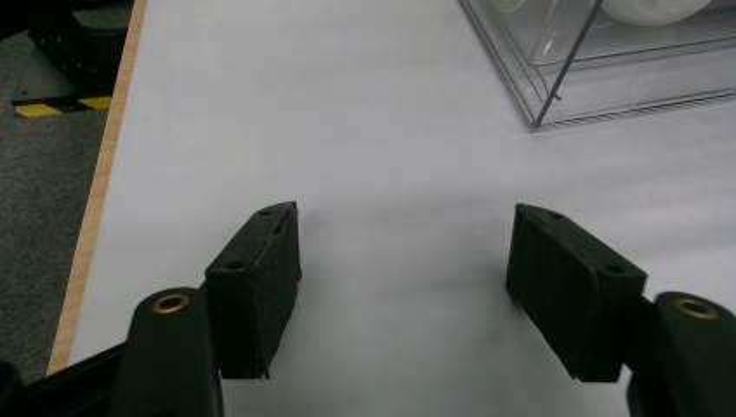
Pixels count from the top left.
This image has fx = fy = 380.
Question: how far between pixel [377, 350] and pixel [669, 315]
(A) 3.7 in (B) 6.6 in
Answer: A

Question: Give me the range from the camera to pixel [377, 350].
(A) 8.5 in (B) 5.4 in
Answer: B

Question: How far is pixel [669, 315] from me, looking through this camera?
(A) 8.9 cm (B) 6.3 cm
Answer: B

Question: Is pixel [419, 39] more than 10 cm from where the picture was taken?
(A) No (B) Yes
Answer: B

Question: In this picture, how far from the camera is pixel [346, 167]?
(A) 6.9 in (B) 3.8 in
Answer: A

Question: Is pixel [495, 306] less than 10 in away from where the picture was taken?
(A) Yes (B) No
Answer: A

